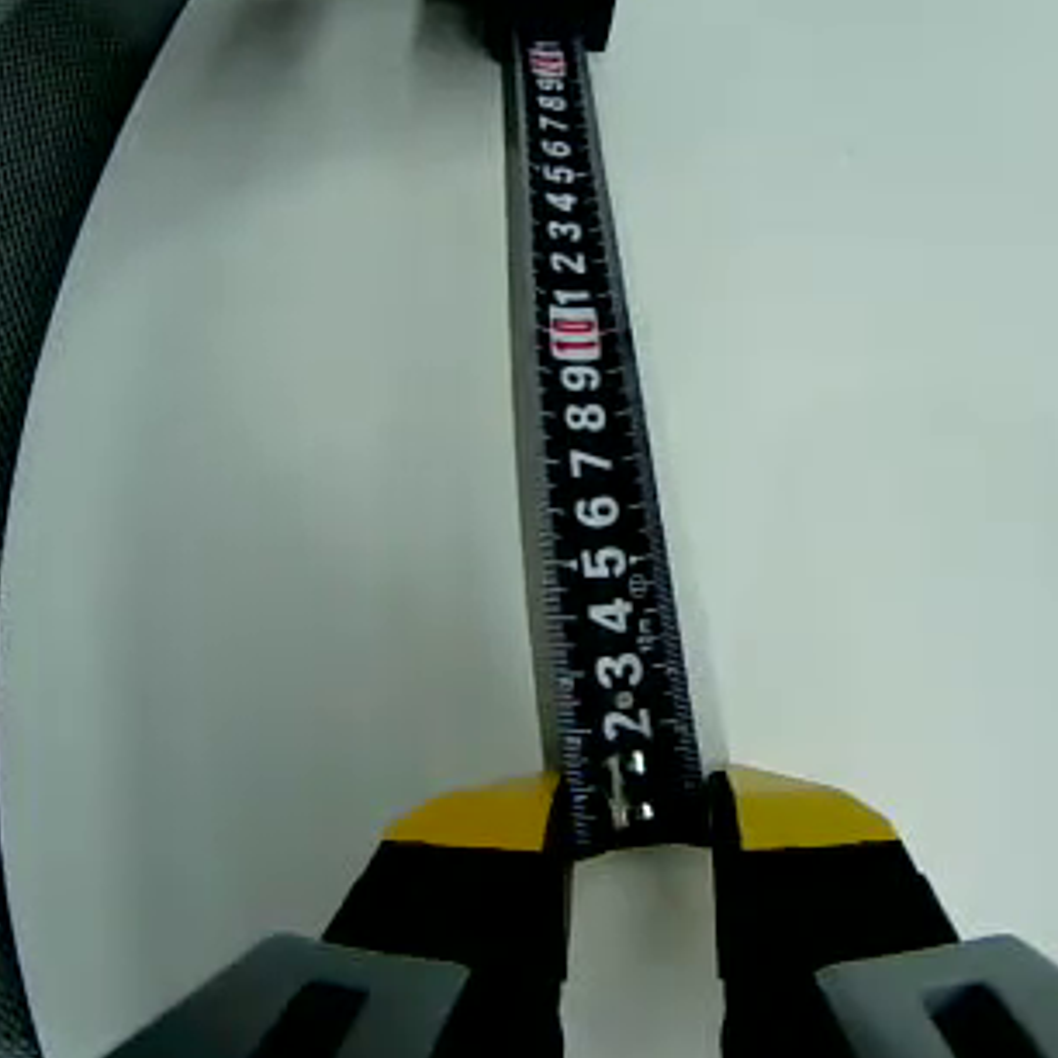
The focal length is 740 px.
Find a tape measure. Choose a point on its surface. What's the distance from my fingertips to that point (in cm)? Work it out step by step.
Where the fingertips would meet: pixel (641, 767), depth ≈ 12.5 cm
Tape measure: pixel (610, 644), depth ≈ 12.3 cm
Ahead = object depth − fingertip depth = 12.3 − 12.5 = -0.2 cm
Right of the fingertips ≈ -0.6 cm
Down from the fingertips ≈ -2.5 cm
Straight-line distance = √(ahead² + right² + down²) = √((-0.2)² + (-0.6)² + (-2.5)²) = 2.6 cm
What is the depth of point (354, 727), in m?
0.131
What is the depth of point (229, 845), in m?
0.119
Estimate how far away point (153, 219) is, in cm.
19.1
